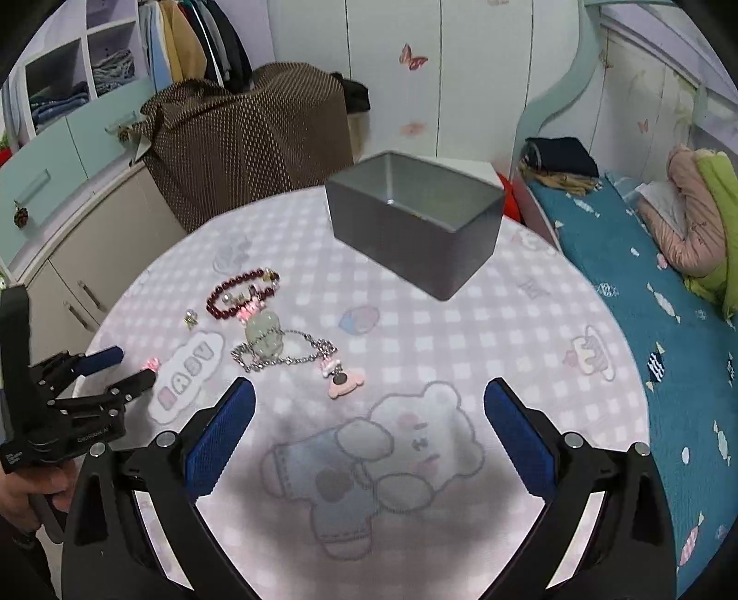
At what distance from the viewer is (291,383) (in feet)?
0.619

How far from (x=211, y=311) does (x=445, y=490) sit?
0.780 ft

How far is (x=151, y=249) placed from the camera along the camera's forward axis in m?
0.707

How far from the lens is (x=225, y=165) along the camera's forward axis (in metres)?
0.616

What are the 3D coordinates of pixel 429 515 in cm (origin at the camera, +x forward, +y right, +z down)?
(12.4, 3.4, 12.1)

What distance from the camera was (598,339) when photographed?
18.2 centimetres

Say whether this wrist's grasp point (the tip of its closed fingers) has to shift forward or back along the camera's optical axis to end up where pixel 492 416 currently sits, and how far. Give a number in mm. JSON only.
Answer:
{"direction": "back", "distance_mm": 30}

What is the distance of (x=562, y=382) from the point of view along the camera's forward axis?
16.6cm

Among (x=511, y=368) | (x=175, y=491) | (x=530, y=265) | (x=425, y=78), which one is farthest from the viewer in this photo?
(x=425, y=78)

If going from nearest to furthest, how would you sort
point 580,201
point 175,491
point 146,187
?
point 175,491 < point 146,187 < point 580,201

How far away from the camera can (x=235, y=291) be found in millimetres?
255

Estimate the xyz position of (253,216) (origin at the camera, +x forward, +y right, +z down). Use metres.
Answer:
(0.347, -0.153, -0.112)

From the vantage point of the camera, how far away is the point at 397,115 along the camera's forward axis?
110.9 centimetres

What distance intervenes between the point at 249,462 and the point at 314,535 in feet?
0.206

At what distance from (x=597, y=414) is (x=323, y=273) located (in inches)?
10.27

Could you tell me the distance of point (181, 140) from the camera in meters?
0.575

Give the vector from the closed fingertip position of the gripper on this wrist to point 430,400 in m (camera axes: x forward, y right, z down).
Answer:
(0.044, 0.039, 0.028)

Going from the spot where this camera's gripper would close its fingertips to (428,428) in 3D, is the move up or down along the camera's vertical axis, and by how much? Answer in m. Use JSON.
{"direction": "down", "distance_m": 0.042}

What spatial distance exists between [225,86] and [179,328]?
45.91 inches

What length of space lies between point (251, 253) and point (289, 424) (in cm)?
19.8

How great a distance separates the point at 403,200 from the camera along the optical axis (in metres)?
0.317

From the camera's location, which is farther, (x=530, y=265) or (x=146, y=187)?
(x=146, y=187)

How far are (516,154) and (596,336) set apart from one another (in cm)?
126.8

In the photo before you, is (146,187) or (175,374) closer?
(175,374)

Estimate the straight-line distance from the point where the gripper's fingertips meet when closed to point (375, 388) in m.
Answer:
0.058

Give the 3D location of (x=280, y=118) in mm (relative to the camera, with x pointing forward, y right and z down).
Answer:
(580, -220, -452)

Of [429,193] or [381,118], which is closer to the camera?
[429,193]
